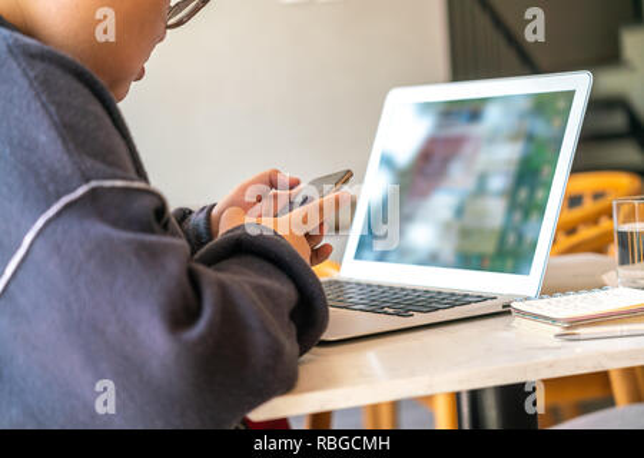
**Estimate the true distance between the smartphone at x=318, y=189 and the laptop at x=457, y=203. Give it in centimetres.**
15.7 centimetres.

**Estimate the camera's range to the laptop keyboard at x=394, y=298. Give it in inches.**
46.6 inches.

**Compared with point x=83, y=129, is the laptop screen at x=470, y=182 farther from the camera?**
Yes.

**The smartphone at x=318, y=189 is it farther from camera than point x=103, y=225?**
Yes.

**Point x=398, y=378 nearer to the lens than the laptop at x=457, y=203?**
Yes.

